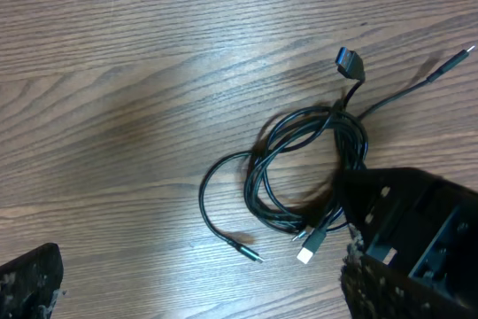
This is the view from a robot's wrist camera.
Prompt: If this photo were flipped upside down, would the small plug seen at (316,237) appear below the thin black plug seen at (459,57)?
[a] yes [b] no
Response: b

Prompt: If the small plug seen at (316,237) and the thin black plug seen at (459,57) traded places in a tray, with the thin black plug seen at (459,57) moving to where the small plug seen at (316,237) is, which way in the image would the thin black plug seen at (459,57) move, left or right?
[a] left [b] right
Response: a

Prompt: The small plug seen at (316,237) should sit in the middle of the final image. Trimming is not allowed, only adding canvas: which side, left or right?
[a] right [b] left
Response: a

